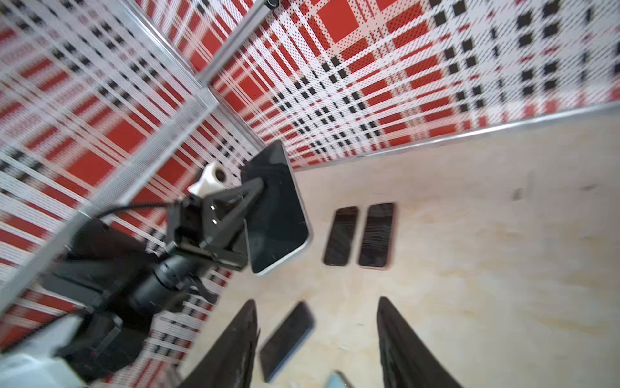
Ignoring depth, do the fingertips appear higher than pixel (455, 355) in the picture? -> Yes.
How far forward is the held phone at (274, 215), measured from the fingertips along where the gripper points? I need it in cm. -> 13.3 centimeters ahead.
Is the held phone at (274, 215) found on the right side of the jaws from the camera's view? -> No.
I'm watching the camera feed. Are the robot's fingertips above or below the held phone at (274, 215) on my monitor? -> The robot's fingertips appear below the held phone at (274, 215) in the camera image.
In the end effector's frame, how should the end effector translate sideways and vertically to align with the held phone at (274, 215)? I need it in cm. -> It's 3.9 centimeters to the left and 3.9 centimeters down.
